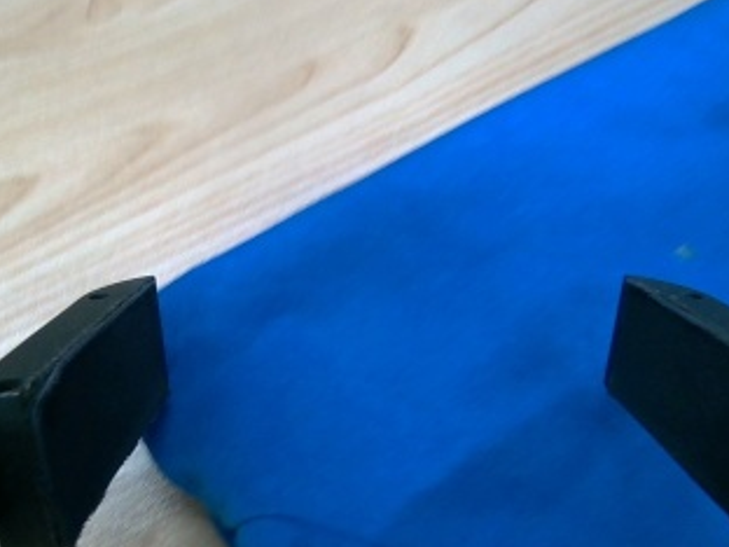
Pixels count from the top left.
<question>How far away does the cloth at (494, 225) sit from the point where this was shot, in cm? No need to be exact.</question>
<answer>11</answer>
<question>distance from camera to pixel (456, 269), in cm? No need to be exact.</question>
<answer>11</answer>
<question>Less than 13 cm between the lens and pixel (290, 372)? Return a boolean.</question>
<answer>True</answer>
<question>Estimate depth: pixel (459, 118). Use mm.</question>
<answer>144</answer>
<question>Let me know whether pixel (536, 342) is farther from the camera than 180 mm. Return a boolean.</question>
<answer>False</answer>
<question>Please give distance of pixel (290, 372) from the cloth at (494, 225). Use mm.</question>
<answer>54</answer>
